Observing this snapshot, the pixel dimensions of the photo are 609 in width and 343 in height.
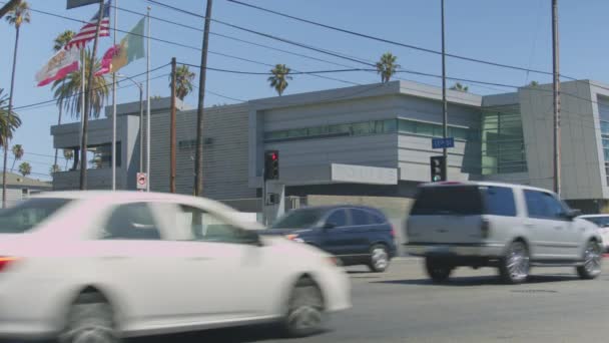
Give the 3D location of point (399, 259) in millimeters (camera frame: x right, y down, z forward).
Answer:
(3390, 3139, 29484)

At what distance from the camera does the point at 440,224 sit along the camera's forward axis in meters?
15.9

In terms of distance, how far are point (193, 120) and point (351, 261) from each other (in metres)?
39.0

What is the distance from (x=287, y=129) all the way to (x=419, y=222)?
36.7 m

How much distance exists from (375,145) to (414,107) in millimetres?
3298

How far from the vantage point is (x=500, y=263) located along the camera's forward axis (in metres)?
15.7

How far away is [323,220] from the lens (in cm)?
1866

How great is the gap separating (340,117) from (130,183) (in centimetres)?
1697

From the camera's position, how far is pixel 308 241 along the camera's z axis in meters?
18.1

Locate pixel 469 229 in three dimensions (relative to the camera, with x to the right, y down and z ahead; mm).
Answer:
(3095, 1082, 15461)

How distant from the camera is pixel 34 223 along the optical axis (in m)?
7.27

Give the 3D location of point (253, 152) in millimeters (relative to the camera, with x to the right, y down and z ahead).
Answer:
(-3259, -1194, 53031)

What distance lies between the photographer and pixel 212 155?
184ft

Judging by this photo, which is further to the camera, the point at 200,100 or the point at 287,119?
the point at 287,119

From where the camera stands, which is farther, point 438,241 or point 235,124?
point 235,124

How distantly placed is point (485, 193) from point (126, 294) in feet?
31.8

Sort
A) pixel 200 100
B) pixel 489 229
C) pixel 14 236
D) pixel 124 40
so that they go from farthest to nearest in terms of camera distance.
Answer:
pixel 124 40 → pixel 200 100 → pixel 489 229 → pixel 14 236

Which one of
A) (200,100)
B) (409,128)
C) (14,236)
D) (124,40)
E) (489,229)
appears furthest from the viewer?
(409,128)

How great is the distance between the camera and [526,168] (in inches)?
2111

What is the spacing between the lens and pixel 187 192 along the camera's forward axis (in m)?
56.9

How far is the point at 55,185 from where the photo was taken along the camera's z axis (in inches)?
2450

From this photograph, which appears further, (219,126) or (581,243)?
(219,126)

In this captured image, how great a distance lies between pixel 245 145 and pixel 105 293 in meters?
47.2
